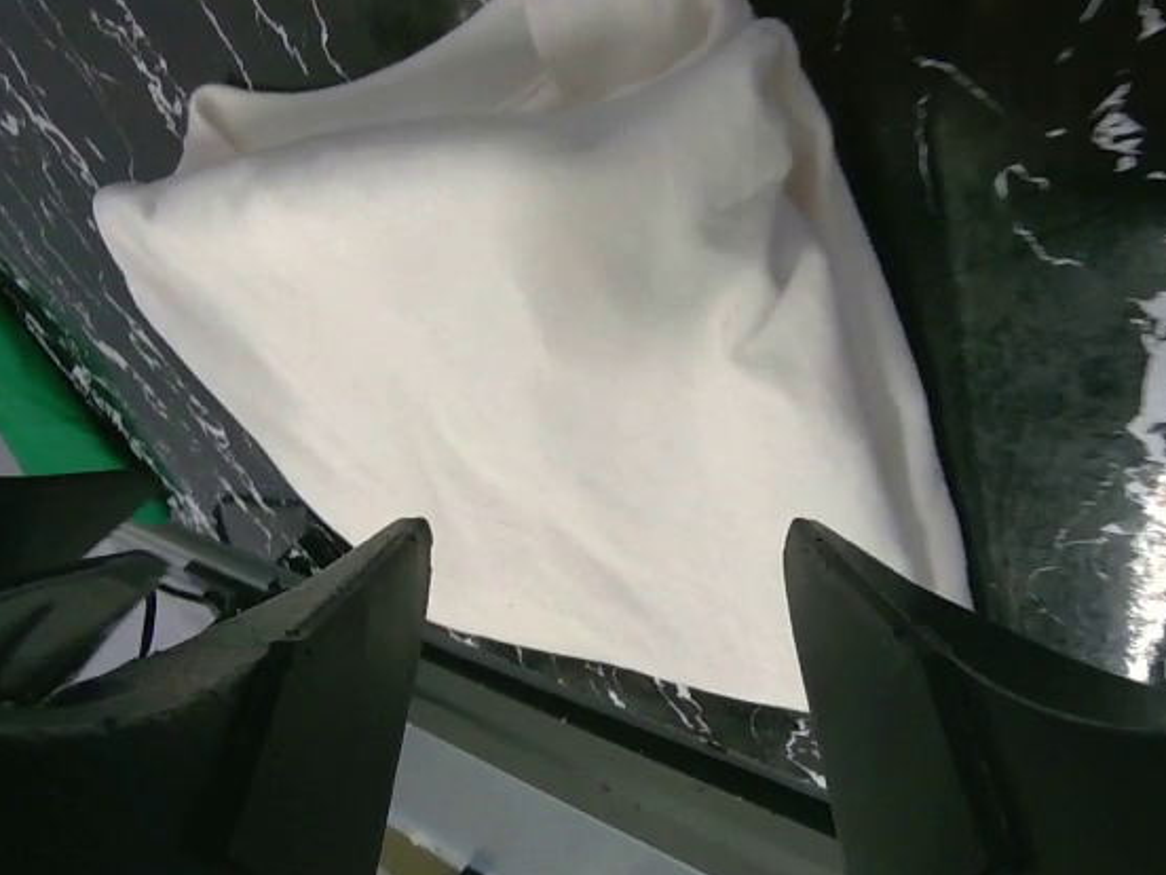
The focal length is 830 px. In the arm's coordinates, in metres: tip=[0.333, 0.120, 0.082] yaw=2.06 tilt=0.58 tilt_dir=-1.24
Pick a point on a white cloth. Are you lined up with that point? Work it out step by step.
White cloth: at (660, 286)
Going straight down, the gripper lands at: (721, 395)
Offset right in the image ≈ -0.009 m
Offset up in the image ≈ 0.031 m
Image right, in the arm's axes = (cos(yaw), sin(yaw)) = (cos(2.06), sin(2.06)) = (-0.470, 0.883)
Image up, in the arm's axes = (-sin(yaw), cos(yaw)) = (-0.883, -0.470)
Move = offset right × image right + offset up × image up = -0.009 × (-0.470, 0.883) + 0.031 × (-0.883, -0.470) = (-0.023, -0.023) m
Goal = tip + move = (0.333, 0.120) + (-0.023, -0.023) = (0.310, 0.097) m
Distance to move = √((-0.023)² + (-0.023)²) = 0.033 m
Lined up (within 0.02 m)? 0.033 ≥ 0.02, so no
